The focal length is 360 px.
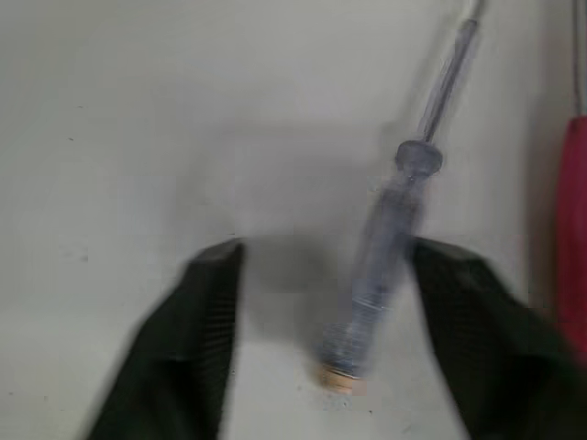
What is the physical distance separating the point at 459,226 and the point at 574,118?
0.045 metres

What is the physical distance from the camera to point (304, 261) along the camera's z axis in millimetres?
101

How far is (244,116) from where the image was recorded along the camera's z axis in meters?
0.103

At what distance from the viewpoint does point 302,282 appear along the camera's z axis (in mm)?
101

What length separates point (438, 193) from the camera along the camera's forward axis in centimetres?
10.1

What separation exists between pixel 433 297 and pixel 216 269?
5.4cm

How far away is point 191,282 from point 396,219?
2.23 inches

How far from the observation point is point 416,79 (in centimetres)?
10.2

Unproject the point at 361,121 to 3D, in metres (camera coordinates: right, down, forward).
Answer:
(0.019, -0.028, 0.103)

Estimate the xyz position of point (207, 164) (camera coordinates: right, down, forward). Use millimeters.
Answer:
(-25, -16, 103)

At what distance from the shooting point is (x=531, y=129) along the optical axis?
0.333 feet

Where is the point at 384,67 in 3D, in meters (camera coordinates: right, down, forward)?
(0.026, -0.044, 0.103)

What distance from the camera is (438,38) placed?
103mm

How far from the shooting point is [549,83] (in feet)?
0.335

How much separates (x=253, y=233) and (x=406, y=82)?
0.202ft

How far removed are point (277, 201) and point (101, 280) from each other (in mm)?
55

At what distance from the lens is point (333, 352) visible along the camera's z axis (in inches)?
3.91

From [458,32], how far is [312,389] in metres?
0.110
